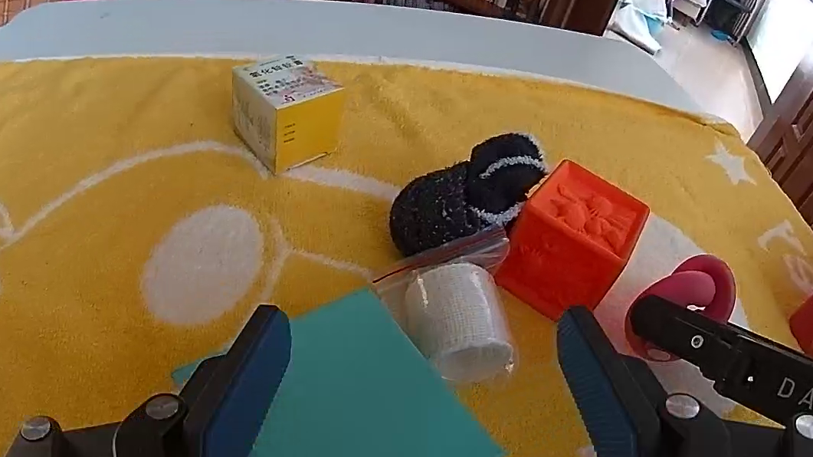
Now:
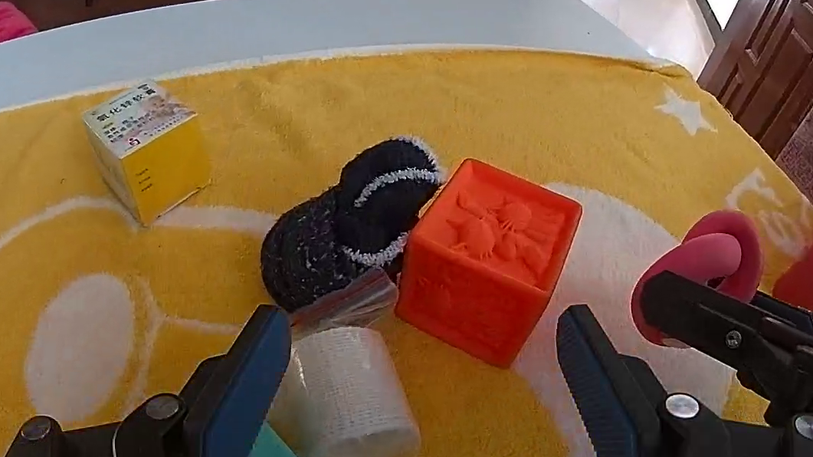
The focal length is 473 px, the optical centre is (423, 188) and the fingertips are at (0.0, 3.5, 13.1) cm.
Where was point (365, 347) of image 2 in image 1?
[482, 283]
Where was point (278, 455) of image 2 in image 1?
[408, 355]
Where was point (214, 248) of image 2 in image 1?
[338, 202]
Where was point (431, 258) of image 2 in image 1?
[537, 225]
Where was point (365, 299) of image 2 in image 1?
[485, 247]
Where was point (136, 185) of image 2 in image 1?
[281, 136]
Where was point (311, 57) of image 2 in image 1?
[422, 65]
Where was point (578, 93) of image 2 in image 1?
[643, 133]
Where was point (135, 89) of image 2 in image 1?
[282, 58]
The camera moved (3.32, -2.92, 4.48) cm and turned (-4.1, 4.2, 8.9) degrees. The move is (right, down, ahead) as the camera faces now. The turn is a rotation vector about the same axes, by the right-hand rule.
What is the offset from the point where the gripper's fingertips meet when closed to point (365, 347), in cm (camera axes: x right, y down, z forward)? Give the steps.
Same point in image 1: (482, 283)
Lens distortion: small
Corrected for the turn = (482, 283) rotated by (4.1, -4.2, -8.9) degrees = (458, 240)
Disparity in y = 240 - 347 = -107 px
Pixels from centre = 240 - 188 = 52 px
Depth = (focal length * move down - pixels from centre * move ahead) / disparity = (473 * (-2.92) - 52 * 4.48) / (-107) = (-1381.16 - 232.96) / (-107) = -1614.12 / (-107) = 15.1 cm
Right of the camera ≈ -1.9 cm
Down from the camera ≈ 5.3 cm
From the fingertips = (right, down, depth) - fingertips = (-1.9, 5.3, 15.1) - (0.0, 3.5, 13.1) = (-1.9, 1.8, 2.0) cm
Between the fingers? no
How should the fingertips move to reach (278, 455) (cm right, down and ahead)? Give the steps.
Same point in image 1: (408, 355)
Lens distortion: too large to triangulate
Estimated depth ≈ 11.6 cm
Right of the camera ≈ -4.2 cm
Down from the camera ≈ 7.7 cm
From the fingertips = (right, down, depth) - fingertips = (-4.2, 7.7, 11.6) - (0.0, 3.5, 13.1) = (-4.2, 4.2, -1.5) cm
Between the fingers? no
